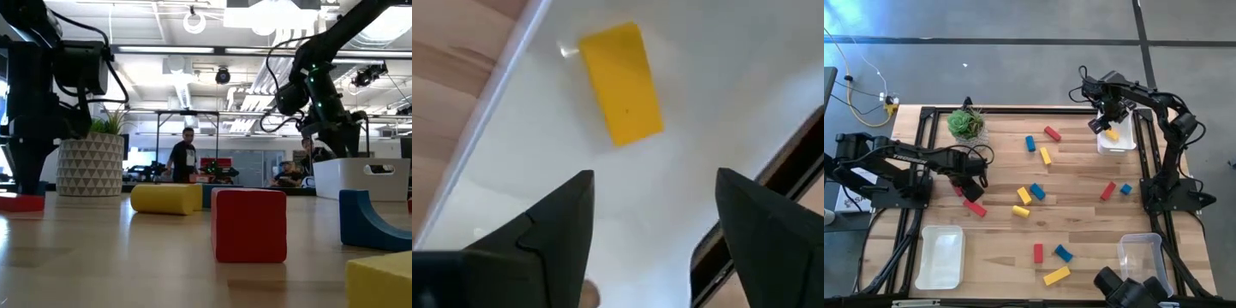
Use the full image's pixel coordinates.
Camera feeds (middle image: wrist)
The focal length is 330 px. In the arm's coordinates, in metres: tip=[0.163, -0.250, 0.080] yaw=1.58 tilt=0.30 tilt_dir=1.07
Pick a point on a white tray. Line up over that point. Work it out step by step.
White tray: pixel (743, 65)
Spot straight below the gripper: (609, 96)
Offset right in the picture ≈ 0.089 m
Offset up in the picture ≈ 0.004 m
Picture right, in the arm's axes = (cos(yaw), sin(yaw)) = (cos(1.58), sin(1.58)) = (-0.009, 1.000)
Picture up, in the arm's axes = (-sin(yaw), cos(yaw)) = (-1.000, -0.009)
Move = offset right × picture right + offset up × picture up = 0.089 × (-0.009, 1.000) + 0.004 × (-1.000, -0.009) = (-0.005, 0.089) m
New position = tip + move = (0.163, -0.250) + (-0.005, 0.089) = (0.158, -0.161) m
Length of the move = √((-0.005)² + 0.089²) = 0.089 m
Lined up before moving (within 0.02 m)? 0.089 ≥ 0.02, so no
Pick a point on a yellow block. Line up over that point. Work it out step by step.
Yellow block: pixel (619, 98)
Spot straight below the gripper: (609, 96)
Offset right in the picture ≈ 0.005 m
Offset up in the picture ≈ -0.002 m
Picture right, in the arm's axes = (cos(yaw), sin(yaw)) = (cos(1.58), sin(1.58)) = (-0.009, 1.000)
Picture up, in the arm's axes = (-sin(yaw), cos(yaw)) = (-1.000, -0.009)
Move = offset right × picture right + offset up × picture up = 0.005 × (-0.009, 1.000) + (-0.002) × (-1.000, -0.009) = (0.002, 0.005) m
New position = tip + move = (0.163, -0.250) + (0.002, 0.005) = (0.165, -0.245) m
Length of the move = √(0.002² + 0.005²) = 0.005 m
Lined up before moving (within 0.02 m)? 0.005 < 0.02, so yes
